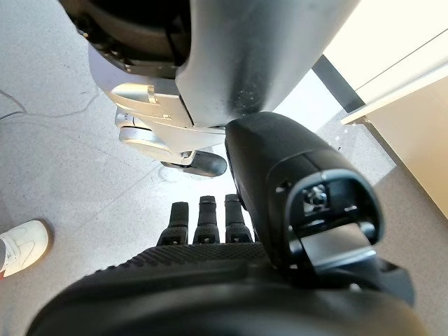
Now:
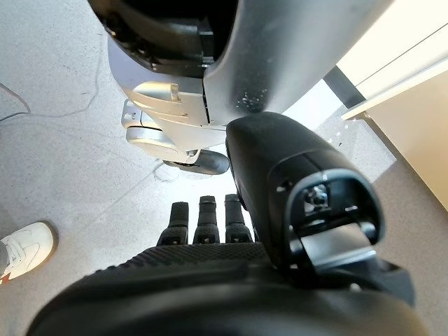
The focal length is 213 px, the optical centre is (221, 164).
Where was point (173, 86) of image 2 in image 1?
[150, 87]
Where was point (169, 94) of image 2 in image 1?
[147, 95]
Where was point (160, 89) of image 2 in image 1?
[138, 91]
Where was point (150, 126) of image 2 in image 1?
[142, 126]
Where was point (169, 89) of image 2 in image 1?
[146, 91]
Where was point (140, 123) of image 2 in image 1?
[132, 123]
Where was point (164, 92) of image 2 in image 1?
[142, 94]
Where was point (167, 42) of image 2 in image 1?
[136, 43]
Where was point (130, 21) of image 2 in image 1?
[97, 22]
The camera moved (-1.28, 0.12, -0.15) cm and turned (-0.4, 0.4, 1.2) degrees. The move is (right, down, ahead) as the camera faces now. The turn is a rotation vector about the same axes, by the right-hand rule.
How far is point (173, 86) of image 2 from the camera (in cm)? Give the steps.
Same point in image 1: (150, 87)
Lens distortion: small
Corrected for the turn = (150, 87) rotated by (0.4, -0.4, -1.2) degrees = (147, 87)
Disparity in x = 147 - 173 = -26 px
Pixels from centre = 147 - 221 = -74 px
Depth = (focal length * move right - pixels from centre * move ahead) / disparity = (213 * (-1.28) - (-74) * (-0.15)) / (-26) = (-272.64 - 11.1) / (-26) = -283.74 / (-26) = 10.9 cm
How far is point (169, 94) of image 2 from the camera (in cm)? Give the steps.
Same point in image 1: (147, 95)
Lens distortion: small
Corrected for the turn = (147, 95) rotated by (0.4, -0.4, -1.2) degrees = (144, 95)
Disparity in x = 144 - 169 = -25 px
Pixels from centre = 144 - 221 = -77 px
Depth = (focal length * move right - pixels from centre * move ahead) / disparity = (213 * (-1.28) - (-77) * (-0.15)) / (-25) = (-272.64 - 11.55) / (-25) = -284.19 / (-25) = 11.4 cm
